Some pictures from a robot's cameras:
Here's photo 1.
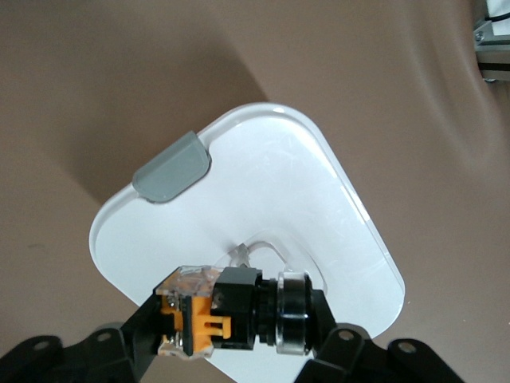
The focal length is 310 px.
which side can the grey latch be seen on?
Left.
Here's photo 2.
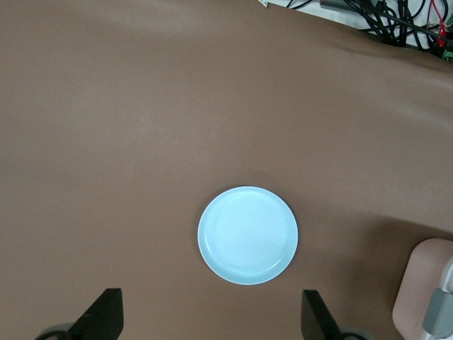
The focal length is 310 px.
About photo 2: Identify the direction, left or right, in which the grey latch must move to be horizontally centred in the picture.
Left.
